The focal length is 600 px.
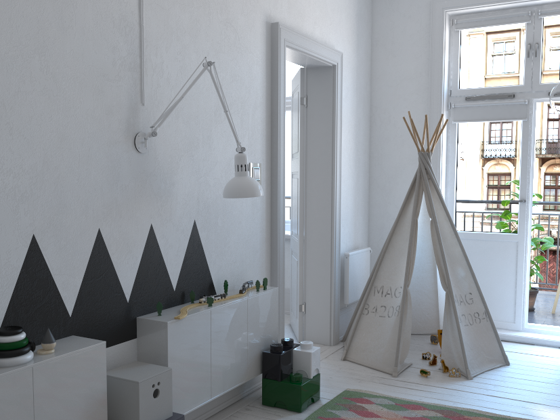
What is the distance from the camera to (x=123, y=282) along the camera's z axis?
259 centimetres

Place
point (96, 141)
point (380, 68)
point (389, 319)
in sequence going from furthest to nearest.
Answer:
point (380, 68) > point (389, 319) > point (96, 141)

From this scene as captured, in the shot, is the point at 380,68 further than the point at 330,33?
Yes

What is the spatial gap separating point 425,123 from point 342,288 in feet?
4.62

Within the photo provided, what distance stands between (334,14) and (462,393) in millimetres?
2750

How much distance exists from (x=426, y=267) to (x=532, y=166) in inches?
45.1

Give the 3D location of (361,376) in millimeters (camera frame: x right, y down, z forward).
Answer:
(516, 1055, 3768)

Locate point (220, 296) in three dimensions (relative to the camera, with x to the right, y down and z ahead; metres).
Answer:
(-0.30, 0.44, 3.03)

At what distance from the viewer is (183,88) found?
9.58 feet

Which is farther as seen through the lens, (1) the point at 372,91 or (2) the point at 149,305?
(1) the point at 372,91

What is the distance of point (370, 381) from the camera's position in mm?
3669

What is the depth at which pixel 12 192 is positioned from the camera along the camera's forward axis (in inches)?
83.3

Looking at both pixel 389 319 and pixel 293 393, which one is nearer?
pixel 293 393

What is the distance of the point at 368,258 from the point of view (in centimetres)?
488

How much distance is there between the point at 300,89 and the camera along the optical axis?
14.6ft

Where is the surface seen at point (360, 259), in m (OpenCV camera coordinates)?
(0.64, 0.39, 4.74)

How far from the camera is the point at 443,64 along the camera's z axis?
476 cm

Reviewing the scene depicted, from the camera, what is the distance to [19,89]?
7.01 ft

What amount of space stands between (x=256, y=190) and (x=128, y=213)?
2.03 feet

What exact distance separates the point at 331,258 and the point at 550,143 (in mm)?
23426

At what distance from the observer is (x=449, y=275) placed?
12.8 ft

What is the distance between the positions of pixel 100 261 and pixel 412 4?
3532mm

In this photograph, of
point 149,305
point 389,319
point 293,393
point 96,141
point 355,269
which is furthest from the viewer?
point 355,269
